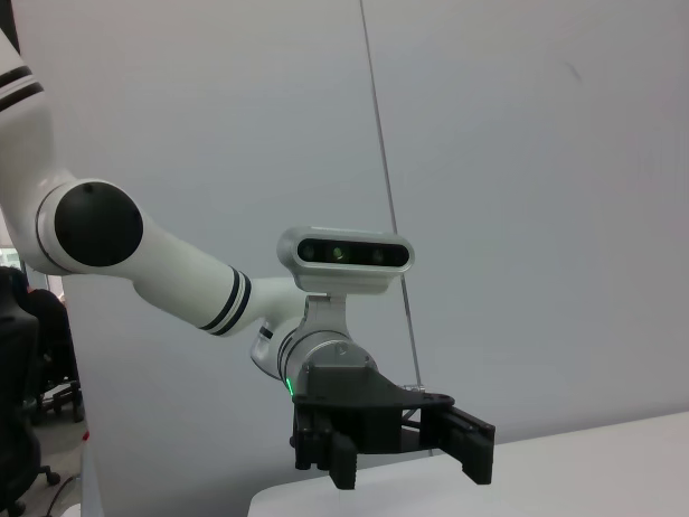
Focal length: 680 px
Operator: What's the range from the camera to the surface at (592,451) (metres)? Roughly is fine. Digits only.
Robot: 0.79
Operator: What's the range from the camera to the surface at (115,58) (metres)? Roughly is fine. Digits only.
Robot: 0.82
Operator: What's the range from the camera to the surface at (98,416) (metres)? Roughly is fine. Digits only.
Robot: 0.85
Operator: What's the range from the camera to the surface at (490,422) (metres)? Roughly is fine. Digits only.
Robot: 0.88
Operator: What's the range from the camera to the surface at (437,135) (metres)? Roughly is fine. Digits only.
Robot: 0.85
Operator: What's the range from the camera to the surface at (640,259) (metres)? Roughly is fine. Digits only.
Robot: 0.88
